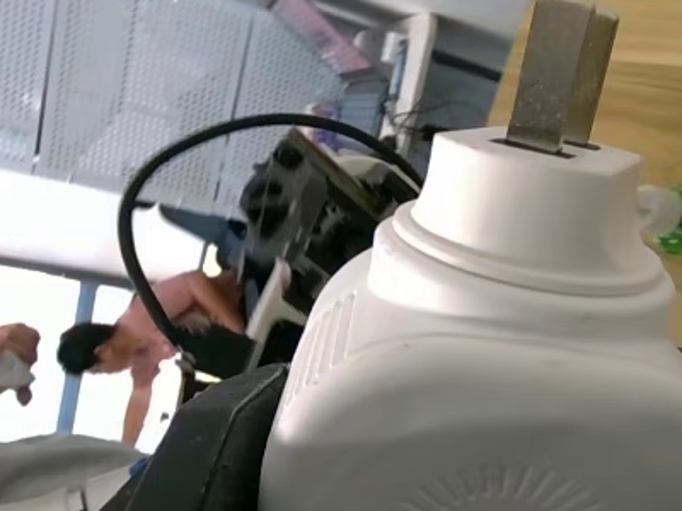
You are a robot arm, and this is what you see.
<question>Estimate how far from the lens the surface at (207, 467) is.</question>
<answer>~71 millimetres</answer>
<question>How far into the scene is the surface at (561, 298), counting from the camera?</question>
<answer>~68 millimetres</answer>
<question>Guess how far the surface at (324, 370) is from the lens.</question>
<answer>~72 millimetres</answer>
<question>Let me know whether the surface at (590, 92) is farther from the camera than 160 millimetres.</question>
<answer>nope</answer>
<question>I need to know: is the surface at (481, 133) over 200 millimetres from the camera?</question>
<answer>nope</answer>
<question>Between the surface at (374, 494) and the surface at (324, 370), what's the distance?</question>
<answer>~14 millimetres</answer>
